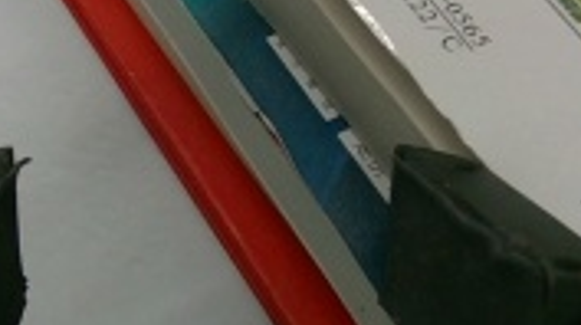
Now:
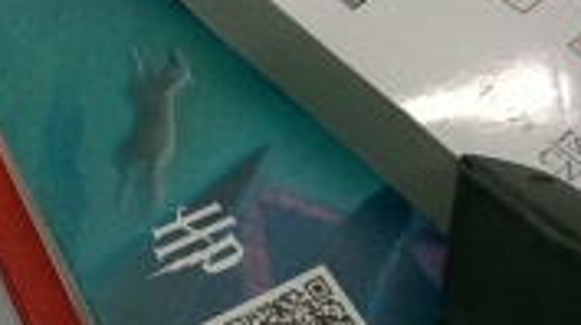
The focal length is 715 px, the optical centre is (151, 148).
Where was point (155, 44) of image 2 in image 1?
out of view
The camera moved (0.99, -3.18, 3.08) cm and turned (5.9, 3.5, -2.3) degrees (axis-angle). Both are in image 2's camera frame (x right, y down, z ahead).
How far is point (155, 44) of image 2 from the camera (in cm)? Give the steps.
In image 1: out of view, so can't triangulate
Depth by eye ≈ 13.4 cm
